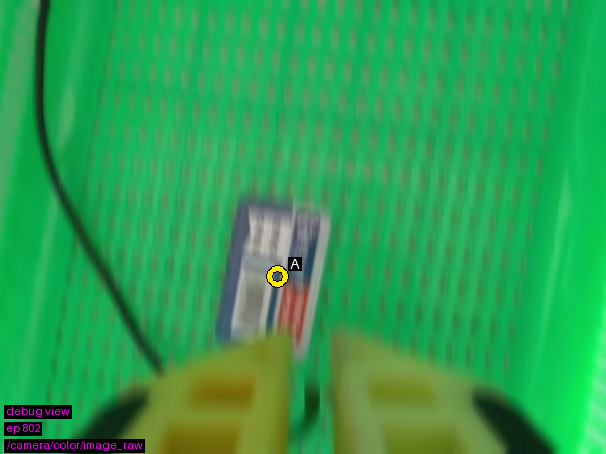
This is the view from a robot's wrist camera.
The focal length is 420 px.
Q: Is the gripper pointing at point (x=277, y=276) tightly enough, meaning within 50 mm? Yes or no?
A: yes
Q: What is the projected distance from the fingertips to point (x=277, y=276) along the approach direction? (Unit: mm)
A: 54 mm
